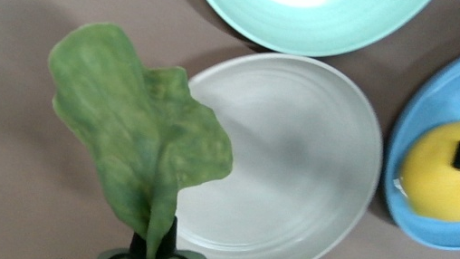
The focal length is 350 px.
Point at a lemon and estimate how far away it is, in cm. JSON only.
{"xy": [433, 172], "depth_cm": 25.4}
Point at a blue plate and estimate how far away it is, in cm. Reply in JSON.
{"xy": [439, 104], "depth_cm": 27.5}
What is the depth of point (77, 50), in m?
0.121
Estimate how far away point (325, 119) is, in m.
0.267
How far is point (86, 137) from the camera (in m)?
0.130
